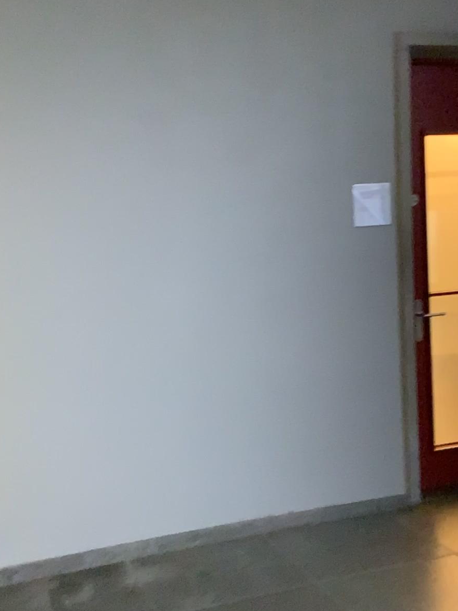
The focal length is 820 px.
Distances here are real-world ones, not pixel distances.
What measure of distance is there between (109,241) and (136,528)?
4.49 ft

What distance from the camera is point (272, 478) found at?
414 centimetres

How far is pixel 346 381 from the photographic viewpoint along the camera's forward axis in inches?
167

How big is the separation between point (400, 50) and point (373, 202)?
79 cm

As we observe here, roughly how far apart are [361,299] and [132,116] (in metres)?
1.48

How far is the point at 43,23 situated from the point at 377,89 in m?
1.68

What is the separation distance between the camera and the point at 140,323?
3853 millimetres

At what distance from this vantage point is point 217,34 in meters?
3.88

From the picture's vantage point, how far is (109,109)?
3736mm

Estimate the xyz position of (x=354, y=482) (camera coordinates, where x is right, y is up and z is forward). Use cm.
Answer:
(66, -93, 430)

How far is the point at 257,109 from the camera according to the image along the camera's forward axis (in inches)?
157

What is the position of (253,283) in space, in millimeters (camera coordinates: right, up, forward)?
(118, 106, 4030)

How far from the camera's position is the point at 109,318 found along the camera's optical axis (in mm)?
3802

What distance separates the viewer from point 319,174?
13.5 feet

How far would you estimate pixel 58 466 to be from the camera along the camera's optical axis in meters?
3.76

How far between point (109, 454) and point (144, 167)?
1349mm

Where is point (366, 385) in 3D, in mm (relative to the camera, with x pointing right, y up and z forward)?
(716, -416, 4290)
